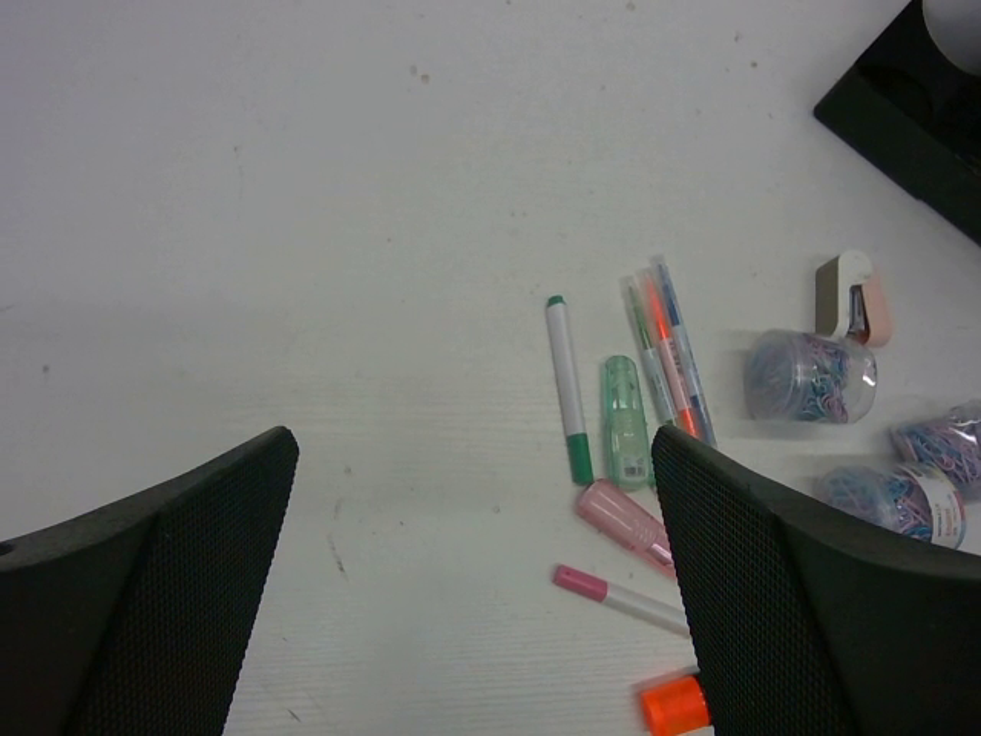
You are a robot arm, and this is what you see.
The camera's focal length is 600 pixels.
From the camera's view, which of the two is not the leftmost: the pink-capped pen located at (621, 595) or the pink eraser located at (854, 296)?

The pink eraser

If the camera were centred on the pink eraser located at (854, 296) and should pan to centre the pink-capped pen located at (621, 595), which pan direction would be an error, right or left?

Right

